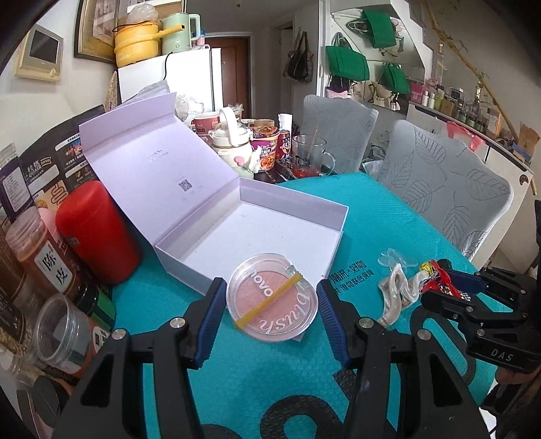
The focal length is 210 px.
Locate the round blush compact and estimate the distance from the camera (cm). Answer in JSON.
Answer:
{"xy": [272, 302], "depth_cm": 11.0}

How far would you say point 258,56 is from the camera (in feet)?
8.58

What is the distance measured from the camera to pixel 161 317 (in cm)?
23.5

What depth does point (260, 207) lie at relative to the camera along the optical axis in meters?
0.41

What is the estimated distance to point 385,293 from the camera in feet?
0.79

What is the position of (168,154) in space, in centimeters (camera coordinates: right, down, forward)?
(-18.2, -13.4, 32.6)

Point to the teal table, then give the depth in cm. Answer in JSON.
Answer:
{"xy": [372, 216], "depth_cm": 39.7}

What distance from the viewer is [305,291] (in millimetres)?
115

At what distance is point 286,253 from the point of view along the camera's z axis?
32.5cm

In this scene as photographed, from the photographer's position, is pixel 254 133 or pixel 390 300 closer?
pixel 390 300

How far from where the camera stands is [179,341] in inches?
2.60

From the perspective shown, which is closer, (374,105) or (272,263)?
(272,263)

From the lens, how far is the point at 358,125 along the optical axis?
0.70 meters

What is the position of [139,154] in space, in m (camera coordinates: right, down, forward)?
(-0.224, -0.128, 0.293)

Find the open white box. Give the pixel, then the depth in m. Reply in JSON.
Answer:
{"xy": [257, 233], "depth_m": 0.360}

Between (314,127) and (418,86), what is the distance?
1194 mm

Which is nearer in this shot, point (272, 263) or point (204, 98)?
point (272, 263)

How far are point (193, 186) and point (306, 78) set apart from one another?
212.6cm

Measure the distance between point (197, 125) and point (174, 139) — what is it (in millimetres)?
110

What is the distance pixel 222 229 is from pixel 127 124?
278 millimetres
